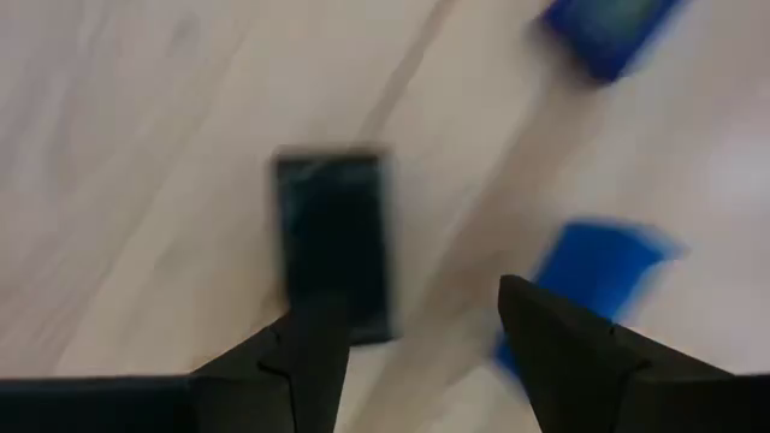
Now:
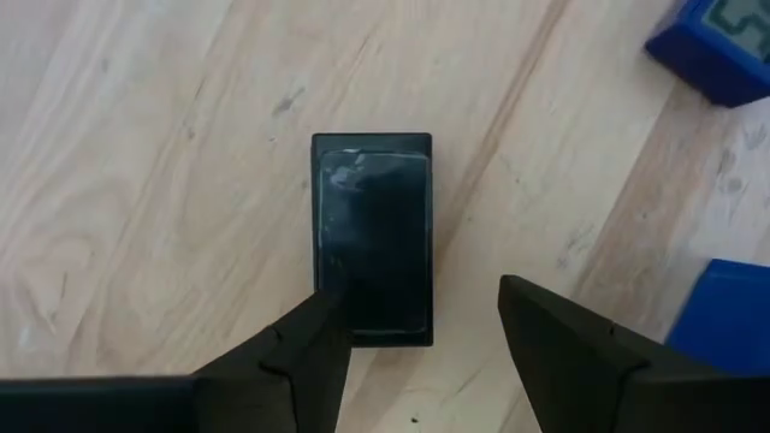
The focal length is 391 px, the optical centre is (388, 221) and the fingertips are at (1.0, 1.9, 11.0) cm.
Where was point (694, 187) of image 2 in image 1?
[568, 153]
